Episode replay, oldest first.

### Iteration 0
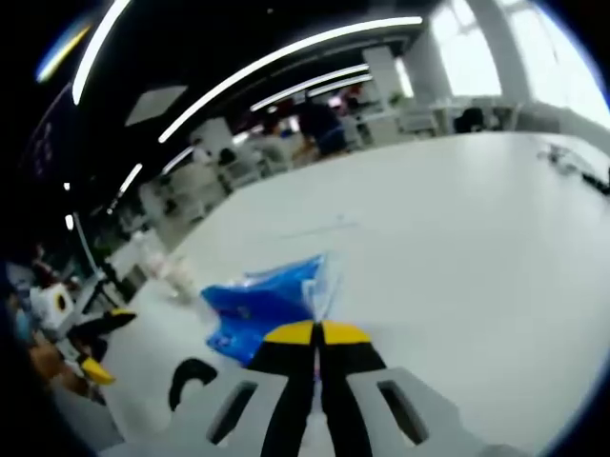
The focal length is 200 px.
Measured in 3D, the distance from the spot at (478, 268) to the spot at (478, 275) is 1 centimeter.

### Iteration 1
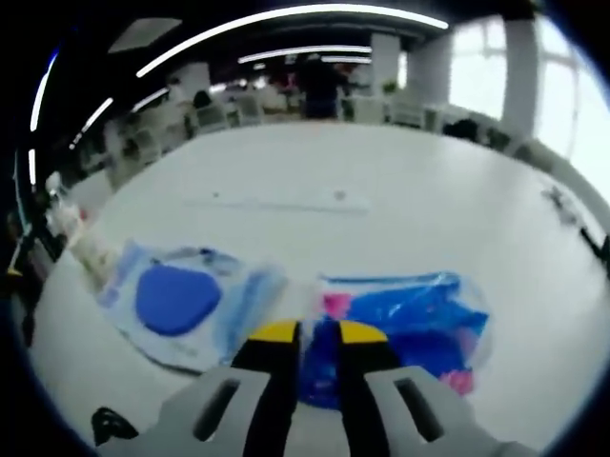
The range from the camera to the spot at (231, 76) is 242 centimeters.
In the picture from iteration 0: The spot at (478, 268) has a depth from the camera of 19 centimeters.
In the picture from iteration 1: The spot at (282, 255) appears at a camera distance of 20 centimeters.
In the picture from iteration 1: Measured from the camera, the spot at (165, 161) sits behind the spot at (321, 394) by 46 centimeters.
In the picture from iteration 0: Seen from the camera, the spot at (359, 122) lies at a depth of 260 centimeters.
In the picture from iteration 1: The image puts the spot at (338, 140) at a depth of 50 centimeters.
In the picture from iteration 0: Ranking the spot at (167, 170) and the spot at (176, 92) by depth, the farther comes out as the spot at (167, 170).
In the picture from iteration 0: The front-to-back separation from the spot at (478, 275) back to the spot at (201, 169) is 277 centimeters.
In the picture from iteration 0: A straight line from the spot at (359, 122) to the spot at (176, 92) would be 289 centimeters long.
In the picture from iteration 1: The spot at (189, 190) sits 34 centimeters from the camera.
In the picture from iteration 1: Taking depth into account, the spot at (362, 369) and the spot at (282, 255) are 15 centimeters apart.
